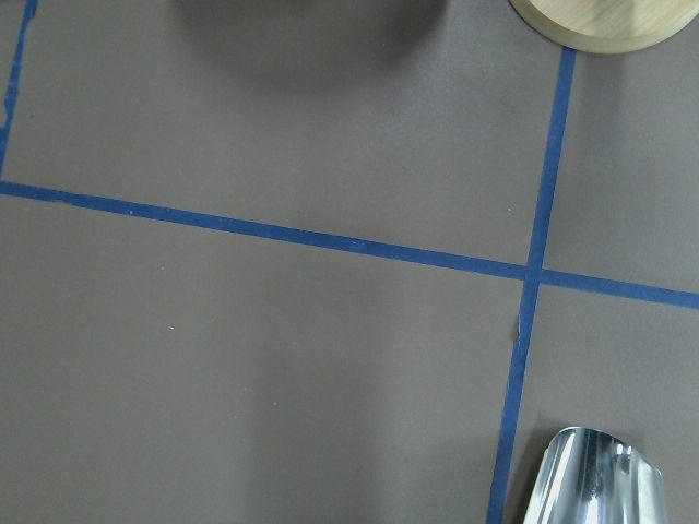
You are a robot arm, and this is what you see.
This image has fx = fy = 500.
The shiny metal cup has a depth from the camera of 0.327 m.
